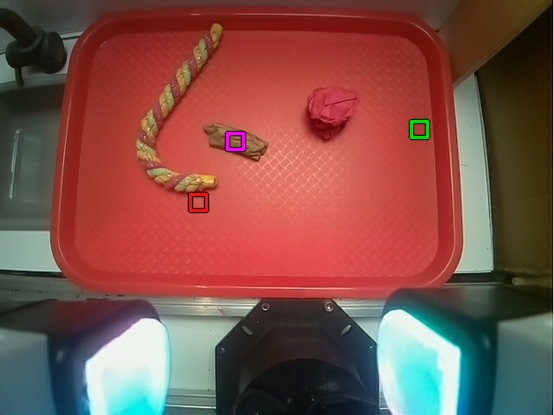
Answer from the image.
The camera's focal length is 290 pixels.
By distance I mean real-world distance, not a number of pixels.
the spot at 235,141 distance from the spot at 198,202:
7.1 cm
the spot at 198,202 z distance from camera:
28.6 cm
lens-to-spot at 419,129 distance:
29.2 cm
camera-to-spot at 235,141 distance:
27.8 cm
